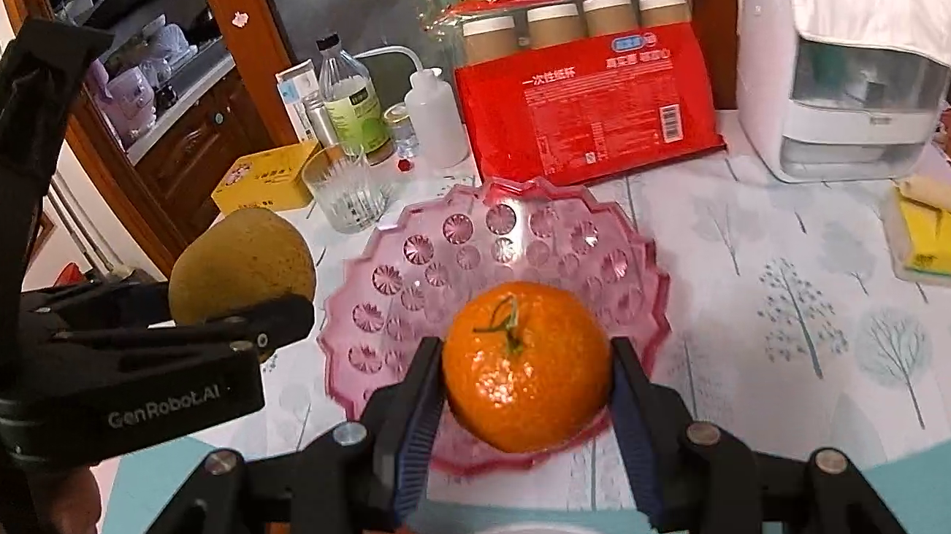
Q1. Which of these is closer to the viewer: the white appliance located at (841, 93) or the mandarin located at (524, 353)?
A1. The mandarin

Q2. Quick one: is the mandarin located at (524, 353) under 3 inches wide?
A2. Yes

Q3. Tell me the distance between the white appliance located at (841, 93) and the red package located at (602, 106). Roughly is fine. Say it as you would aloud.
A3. Ten inches

